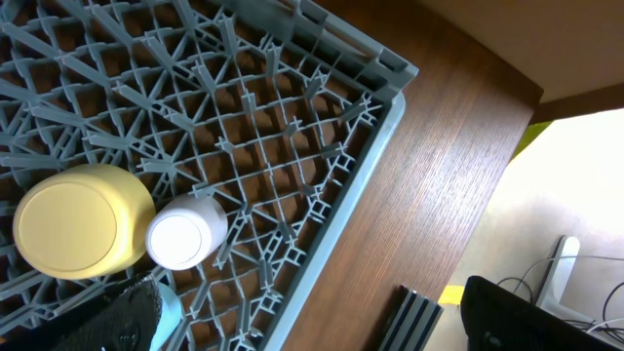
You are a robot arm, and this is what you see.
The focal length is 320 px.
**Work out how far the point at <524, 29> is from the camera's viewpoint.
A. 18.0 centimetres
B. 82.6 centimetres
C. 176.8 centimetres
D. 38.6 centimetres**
D

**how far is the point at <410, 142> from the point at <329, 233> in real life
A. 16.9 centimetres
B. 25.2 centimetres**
A

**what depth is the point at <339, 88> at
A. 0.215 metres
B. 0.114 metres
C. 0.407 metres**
C

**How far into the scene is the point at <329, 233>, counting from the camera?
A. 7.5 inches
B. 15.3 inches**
B

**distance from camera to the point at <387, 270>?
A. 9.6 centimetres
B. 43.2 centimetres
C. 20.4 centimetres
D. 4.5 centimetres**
B

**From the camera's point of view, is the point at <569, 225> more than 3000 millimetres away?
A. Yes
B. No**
B

